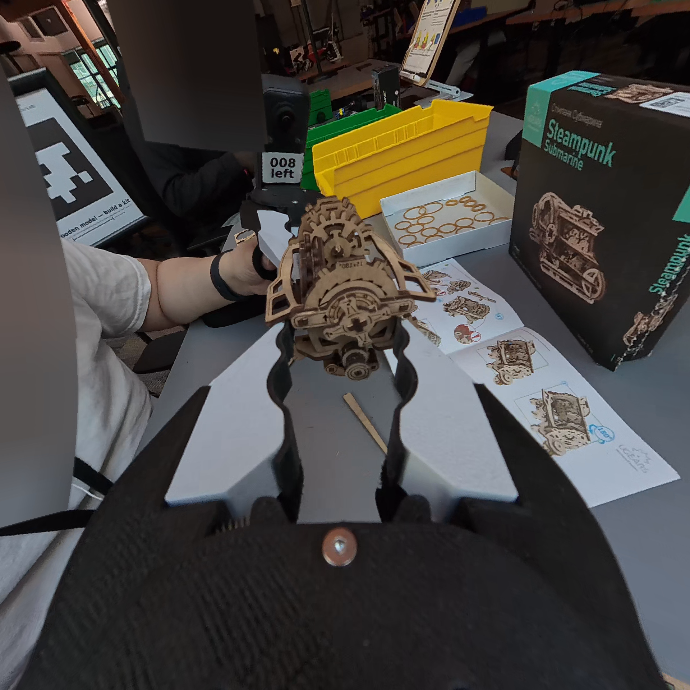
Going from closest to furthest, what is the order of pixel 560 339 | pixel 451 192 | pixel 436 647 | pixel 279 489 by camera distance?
pixel 436 647 → pixel 279 489 → pixel 560 339 → pixel 451 192

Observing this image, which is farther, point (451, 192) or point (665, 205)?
point (451, 192)

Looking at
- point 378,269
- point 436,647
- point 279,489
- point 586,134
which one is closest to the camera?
point 436,647

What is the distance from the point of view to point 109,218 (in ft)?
2.35

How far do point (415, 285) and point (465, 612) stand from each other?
37.1cm

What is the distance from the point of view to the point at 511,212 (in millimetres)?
419

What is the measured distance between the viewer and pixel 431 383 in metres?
0.09

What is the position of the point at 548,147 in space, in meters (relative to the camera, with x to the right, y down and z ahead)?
(0.175, -0.170, 0.249)

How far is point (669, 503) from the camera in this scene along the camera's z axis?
0.18m

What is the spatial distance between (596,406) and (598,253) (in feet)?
0.38

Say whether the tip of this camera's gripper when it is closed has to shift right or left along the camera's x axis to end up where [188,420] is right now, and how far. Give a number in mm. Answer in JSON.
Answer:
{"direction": "left", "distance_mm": 41}

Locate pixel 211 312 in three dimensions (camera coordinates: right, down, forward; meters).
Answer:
(-0.204, -0.050, 0.442)

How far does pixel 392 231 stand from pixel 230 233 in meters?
0.41

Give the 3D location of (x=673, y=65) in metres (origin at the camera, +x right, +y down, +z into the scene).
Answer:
(1.807, -1.534, 1.592)

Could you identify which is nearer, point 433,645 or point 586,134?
point 433,645

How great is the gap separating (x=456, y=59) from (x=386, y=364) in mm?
4268

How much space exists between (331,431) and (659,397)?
0.26 metres

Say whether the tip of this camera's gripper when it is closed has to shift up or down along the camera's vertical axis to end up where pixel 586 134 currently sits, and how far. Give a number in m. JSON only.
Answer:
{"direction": "up", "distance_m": 0.135}

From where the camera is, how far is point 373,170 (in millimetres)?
493

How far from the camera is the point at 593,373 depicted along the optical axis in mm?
245

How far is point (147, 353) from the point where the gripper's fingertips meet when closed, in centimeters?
63.1

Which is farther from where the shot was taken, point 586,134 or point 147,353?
point 147,353

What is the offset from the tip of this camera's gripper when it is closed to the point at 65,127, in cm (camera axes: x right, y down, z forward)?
(-58.8, -44.5, 45.7)

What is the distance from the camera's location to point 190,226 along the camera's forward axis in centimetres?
114.3

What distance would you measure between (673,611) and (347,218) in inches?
10.38

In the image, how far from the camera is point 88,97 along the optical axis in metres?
4.37

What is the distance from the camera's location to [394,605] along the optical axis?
0.04 m
